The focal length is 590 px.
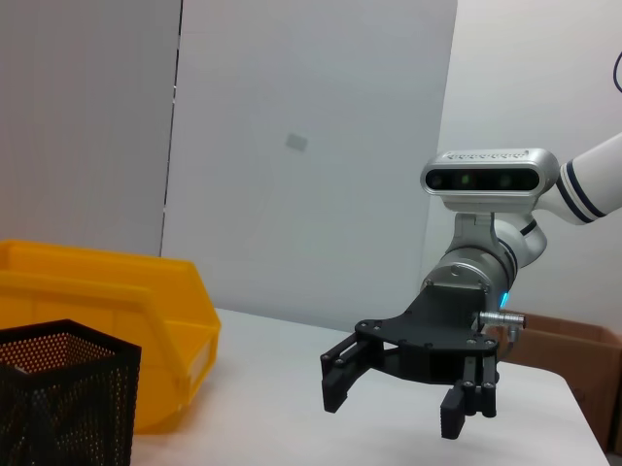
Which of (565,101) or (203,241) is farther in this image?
(565,101)

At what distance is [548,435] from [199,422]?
32.3 cm

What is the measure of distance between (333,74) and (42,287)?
20.88 inches

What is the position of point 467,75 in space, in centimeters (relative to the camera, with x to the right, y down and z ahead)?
(65.2, -64.2, 237.8)

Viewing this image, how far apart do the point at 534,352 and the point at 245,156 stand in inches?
72.58

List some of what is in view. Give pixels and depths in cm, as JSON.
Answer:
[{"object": "pen holder", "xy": [58, 398], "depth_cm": 29.9}, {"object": "trash can", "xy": [118, 311], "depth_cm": 44.3}, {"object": "brown cardboard box", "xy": [573, 344], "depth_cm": 229.0}]

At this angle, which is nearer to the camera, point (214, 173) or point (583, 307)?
point (214, 173)

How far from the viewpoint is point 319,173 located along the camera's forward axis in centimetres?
85.1

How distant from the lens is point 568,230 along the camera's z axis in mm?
2542

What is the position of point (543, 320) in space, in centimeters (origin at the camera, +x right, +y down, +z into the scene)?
(100.3, 35.8, 250.5)

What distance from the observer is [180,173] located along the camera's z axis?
0.89m

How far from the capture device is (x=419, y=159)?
824 millimetres

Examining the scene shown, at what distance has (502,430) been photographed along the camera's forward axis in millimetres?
557

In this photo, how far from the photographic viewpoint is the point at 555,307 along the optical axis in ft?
8.42

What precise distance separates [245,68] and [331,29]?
0.443 feet

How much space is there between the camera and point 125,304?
0.44 m

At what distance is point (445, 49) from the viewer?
808mm

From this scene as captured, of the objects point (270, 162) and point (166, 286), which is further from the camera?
point (270, 162)
